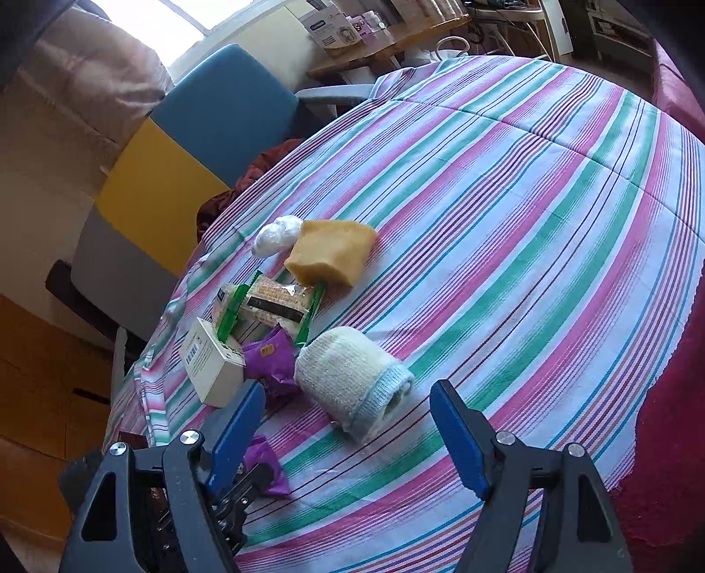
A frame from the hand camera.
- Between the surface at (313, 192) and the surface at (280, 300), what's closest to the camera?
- The surface at (280, 300).
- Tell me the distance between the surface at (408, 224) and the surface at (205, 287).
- 0.312 meters.
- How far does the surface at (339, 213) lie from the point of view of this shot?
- 0.289 meters.
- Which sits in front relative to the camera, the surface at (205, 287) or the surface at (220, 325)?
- The surface at (220, 325).
